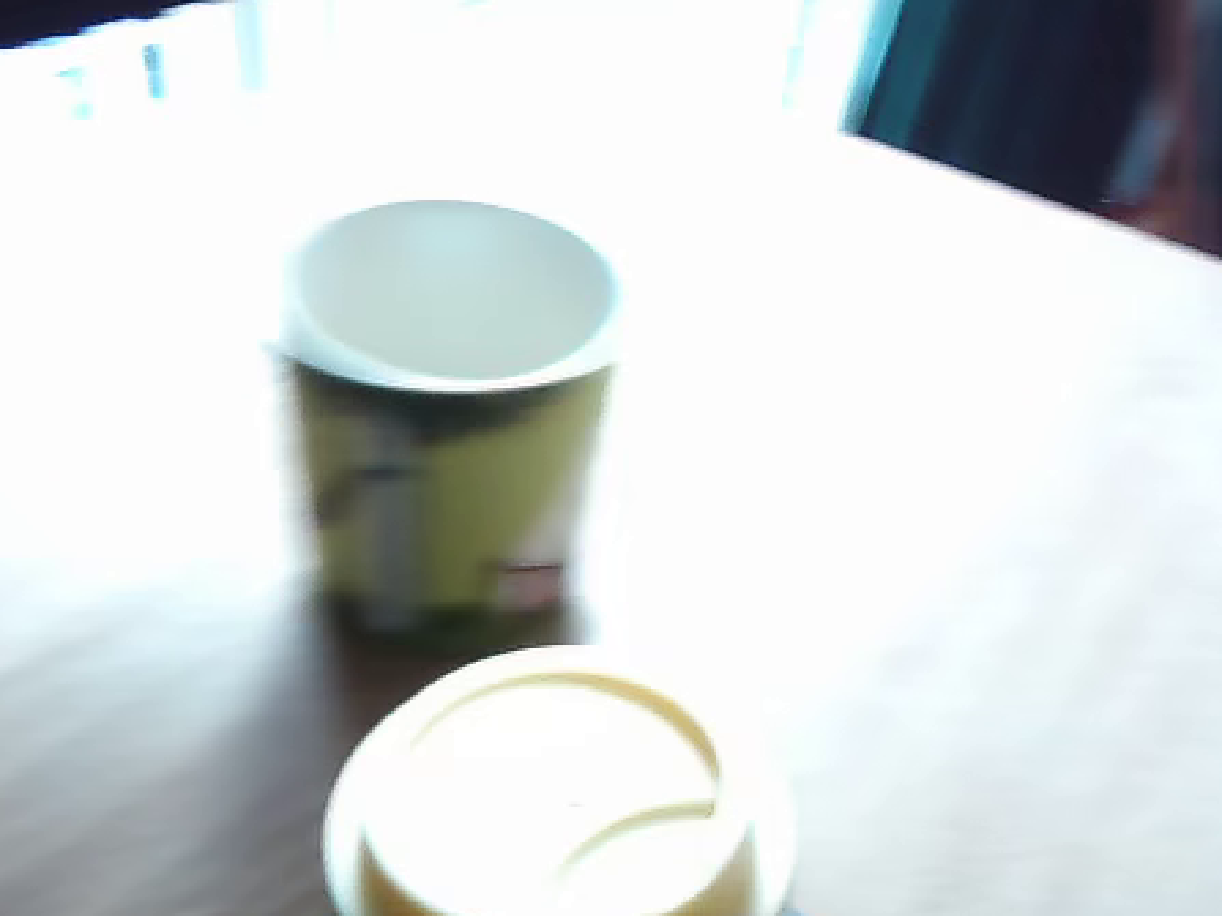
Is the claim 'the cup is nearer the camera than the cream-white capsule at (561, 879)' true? No.
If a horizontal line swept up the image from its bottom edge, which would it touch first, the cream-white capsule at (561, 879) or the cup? The cream-white capsule.
